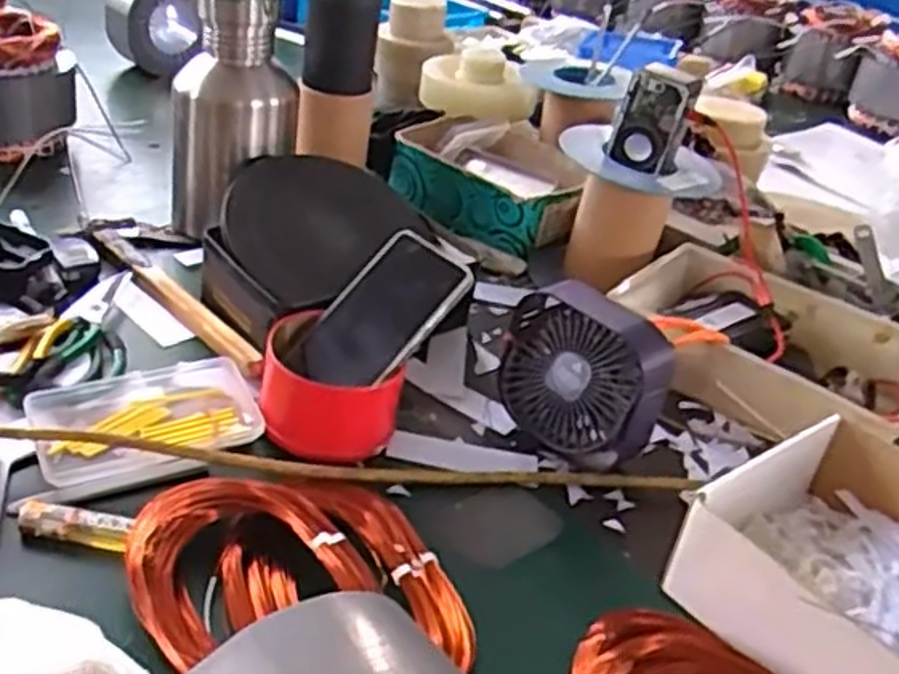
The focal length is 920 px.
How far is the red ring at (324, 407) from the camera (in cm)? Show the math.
Edge pixels: (317, 312), (318, 462)
Real span ≈ 11.1 cm
Span in pixels = sqrt((318 - 317)^2 + (462 - 312)^2) = 150 px
Distance from the camera = focal length * real span / span in pixels = 920 * 11.1 / 150 = 68.1 cm
